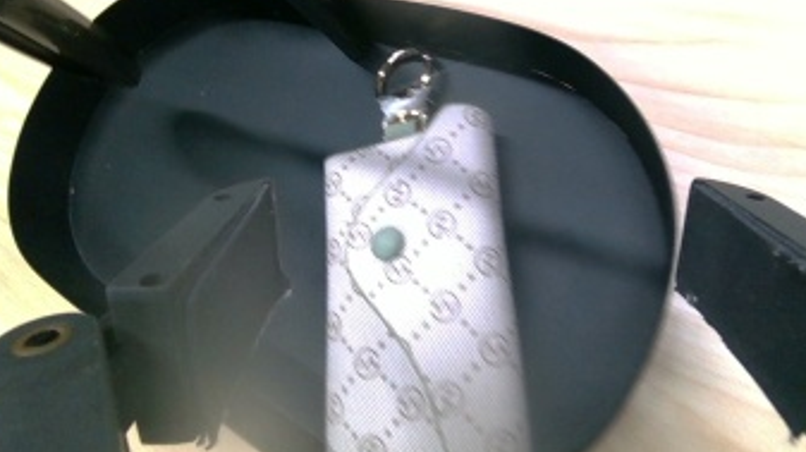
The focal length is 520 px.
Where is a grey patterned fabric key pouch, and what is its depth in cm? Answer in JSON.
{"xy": [429, 283], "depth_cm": 15.1}
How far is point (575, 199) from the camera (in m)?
0.171
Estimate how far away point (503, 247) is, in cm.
15.8
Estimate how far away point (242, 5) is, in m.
0.263
